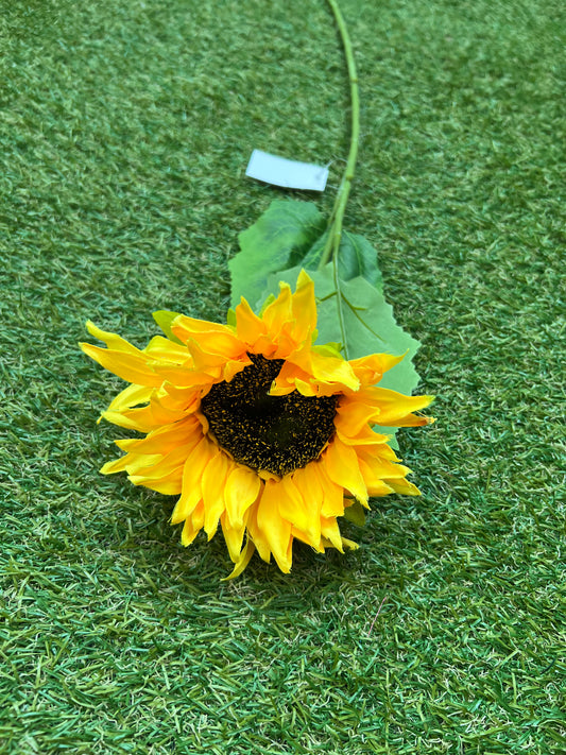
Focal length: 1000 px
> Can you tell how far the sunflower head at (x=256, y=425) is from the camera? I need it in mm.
424
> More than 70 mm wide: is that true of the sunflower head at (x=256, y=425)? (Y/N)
Y
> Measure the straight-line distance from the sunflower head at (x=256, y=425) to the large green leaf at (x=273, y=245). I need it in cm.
13.8
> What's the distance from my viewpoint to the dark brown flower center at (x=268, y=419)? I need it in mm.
424
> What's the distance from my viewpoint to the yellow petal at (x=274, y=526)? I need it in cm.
42.0
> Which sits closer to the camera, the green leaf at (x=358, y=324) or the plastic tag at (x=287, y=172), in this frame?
green leaf
